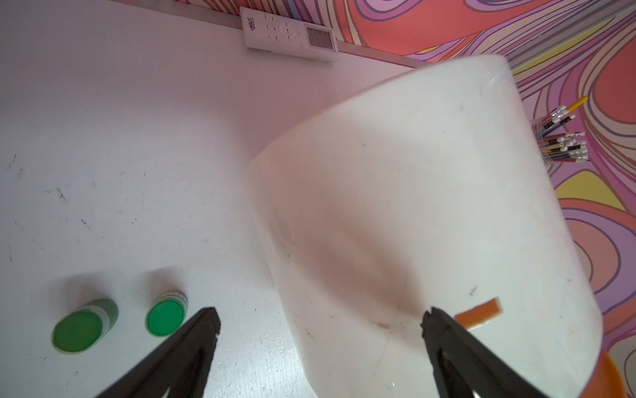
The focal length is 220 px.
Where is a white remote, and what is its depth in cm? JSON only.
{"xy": [281, 35], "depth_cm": 32.9}
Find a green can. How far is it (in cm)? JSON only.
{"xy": [80, 329], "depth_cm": 19.0}
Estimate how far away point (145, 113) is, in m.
0.256
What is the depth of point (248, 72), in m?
0.318
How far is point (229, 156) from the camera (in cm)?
29.1
